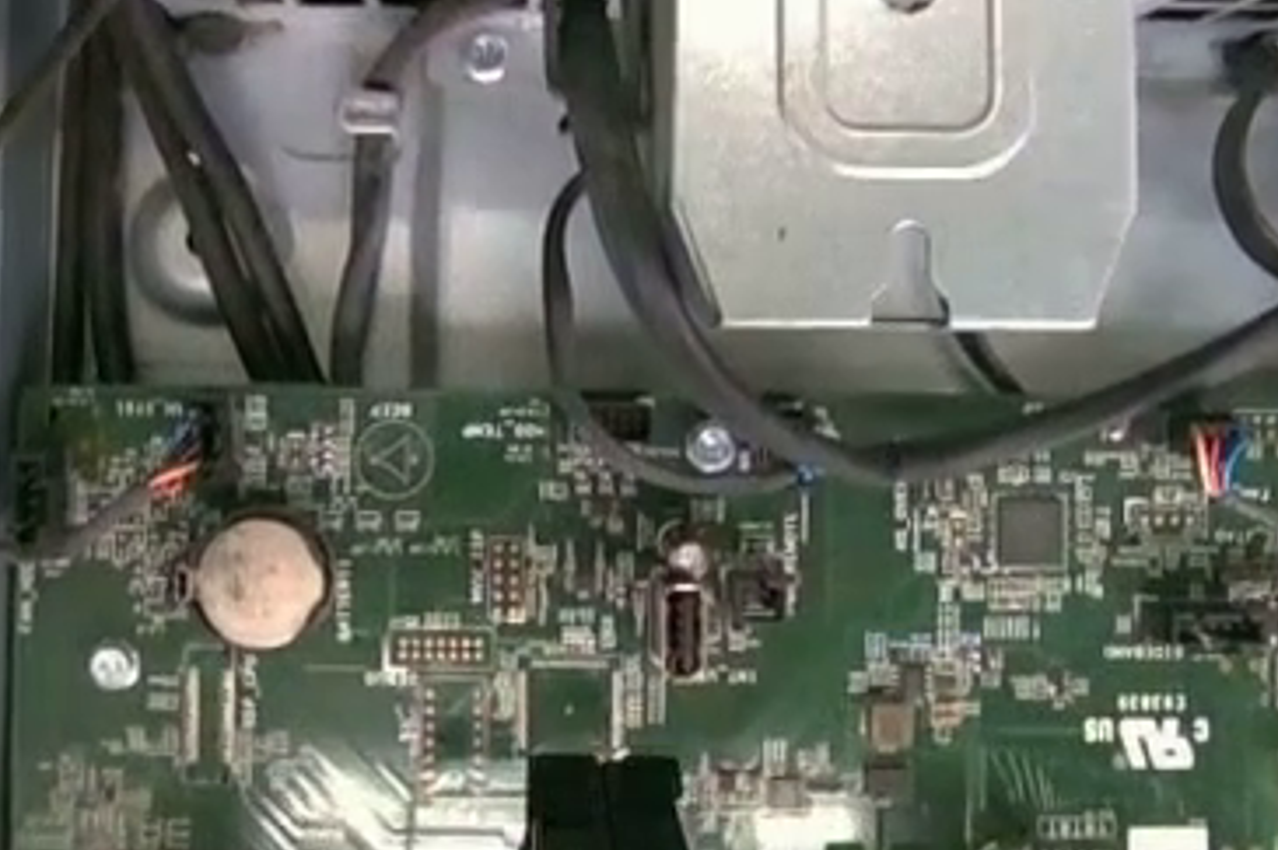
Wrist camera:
Input: How much jaw opening does the coin battery require?
A: 3.0 centimeters
B: 2.0 centimeters
C: 4.5 centimeters
D: 6.8 centimeters
Output: B
